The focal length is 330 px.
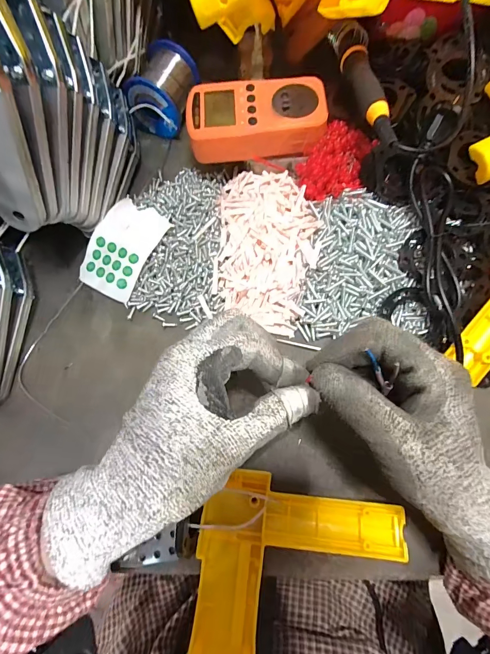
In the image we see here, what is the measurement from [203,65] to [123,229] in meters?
0.276

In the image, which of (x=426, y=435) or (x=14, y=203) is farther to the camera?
(x=14, y=203)

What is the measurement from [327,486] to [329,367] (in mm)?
138

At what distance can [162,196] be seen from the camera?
32.6 centimetres

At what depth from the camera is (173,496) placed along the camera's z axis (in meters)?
0.150

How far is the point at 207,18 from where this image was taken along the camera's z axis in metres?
0.272

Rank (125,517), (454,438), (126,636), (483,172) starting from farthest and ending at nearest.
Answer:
(126,636) → (483,172) → (454,438) → (125,517)

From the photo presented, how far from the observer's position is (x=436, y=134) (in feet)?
0.943

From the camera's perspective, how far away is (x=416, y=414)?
0.590 feet

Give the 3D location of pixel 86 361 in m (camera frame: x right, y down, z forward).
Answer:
(-0.146, 0.032, 0.301)

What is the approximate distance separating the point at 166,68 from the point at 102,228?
185mm

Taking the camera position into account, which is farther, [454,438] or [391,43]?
[391,43]

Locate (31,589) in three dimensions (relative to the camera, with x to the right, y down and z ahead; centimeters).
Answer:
(-9.4, 11.5, 14.3)

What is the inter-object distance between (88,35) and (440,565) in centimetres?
51.3

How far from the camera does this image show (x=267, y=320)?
297 millimetres

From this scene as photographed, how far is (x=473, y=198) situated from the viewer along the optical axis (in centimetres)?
29.2

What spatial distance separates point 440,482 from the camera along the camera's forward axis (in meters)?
0.173

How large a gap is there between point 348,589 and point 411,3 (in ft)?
2.085

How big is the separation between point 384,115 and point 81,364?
33.3 cm

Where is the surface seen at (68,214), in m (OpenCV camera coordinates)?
(-0.151, -0.096, 0.278)

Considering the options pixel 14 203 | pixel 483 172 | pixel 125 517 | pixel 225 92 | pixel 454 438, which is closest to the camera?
pixel 125 517

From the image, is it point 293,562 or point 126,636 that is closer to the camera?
point 293,562

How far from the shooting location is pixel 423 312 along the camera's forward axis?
0.956 feet
